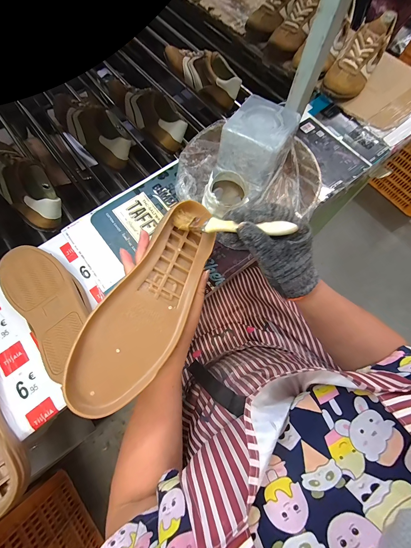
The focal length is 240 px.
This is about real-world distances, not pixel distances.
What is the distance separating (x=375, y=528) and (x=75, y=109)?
0.774 metres

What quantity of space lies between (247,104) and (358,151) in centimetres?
30.7

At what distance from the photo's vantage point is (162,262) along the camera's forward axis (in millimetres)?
290

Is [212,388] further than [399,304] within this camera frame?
No

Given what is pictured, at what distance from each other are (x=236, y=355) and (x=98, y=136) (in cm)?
53.6

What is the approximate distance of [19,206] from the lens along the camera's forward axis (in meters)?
0.464

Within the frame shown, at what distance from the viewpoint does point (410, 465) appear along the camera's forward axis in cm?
16.6

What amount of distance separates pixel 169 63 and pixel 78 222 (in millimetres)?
542

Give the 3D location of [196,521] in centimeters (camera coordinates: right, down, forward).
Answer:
(-0.7, 18.8, 17.9)

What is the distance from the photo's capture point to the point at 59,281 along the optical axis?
374 mm

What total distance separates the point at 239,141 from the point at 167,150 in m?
0.243

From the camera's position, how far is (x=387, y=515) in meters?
0.149

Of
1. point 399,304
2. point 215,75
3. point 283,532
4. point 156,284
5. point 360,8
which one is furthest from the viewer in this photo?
point 399,304

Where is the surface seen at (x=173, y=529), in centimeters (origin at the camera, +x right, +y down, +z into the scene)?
(-2.6, 20.5, 18.8)

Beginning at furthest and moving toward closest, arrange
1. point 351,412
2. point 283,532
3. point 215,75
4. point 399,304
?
point 399,304
point 215,75
point 351,412
point 283,532

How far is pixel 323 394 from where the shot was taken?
24.6cm

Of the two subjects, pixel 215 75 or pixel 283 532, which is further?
pixel 215 75

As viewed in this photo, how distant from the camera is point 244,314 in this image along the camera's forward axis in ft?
1.867

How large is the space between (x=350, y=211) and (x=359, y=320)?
1.381m

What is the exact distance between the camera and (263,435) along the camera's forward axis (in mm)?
200

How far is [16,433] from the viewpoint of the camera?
0.337 metres

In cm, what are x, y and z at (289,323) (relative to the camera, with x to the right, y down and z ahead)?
(17.9, 10.5, 50.2)

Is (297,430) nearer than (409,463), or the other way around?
(409,463)
